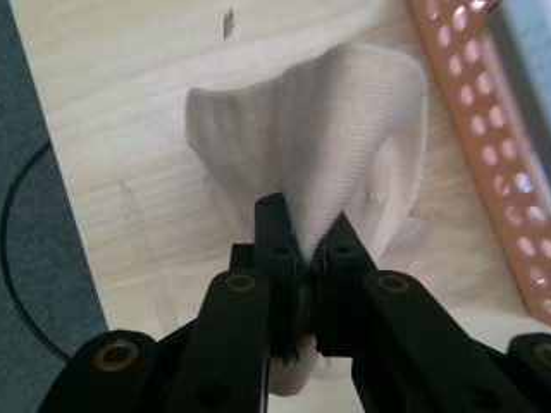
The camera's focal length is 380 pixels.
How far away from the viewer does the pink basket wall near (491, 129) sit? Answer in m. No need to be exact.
0.17 meters or so.
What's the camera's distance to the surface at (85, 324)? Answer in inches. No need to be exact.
Somewhere near 32 inches.
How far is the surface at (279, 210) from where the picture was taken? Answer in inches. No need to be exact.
4 inches or so.
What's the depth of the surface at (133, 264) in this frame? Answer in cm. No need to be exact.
It's roughly 20 centimeters from the lens.
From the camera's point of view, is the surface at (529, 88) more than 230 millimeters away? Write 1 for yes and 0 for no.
0
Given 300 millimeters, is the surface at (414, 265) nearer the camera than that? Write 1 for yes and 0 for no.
1
